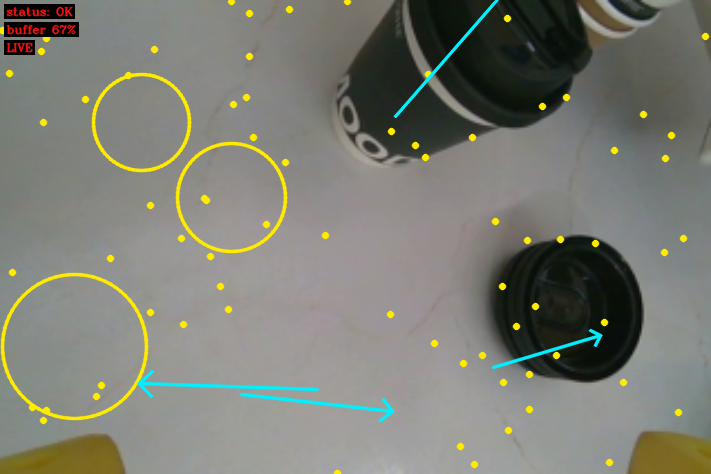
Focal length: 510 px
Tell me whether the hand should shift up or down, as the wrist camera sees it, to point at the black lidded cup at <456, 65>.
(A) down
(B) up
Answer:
B
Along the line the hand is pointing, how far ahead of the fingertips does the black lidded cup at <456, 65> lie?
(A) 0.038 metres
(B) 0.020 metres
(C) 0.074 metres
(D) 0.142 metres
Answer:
D
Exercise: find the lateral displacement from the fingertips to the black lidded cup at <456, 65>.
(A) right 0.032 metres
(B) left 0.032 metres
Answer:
A
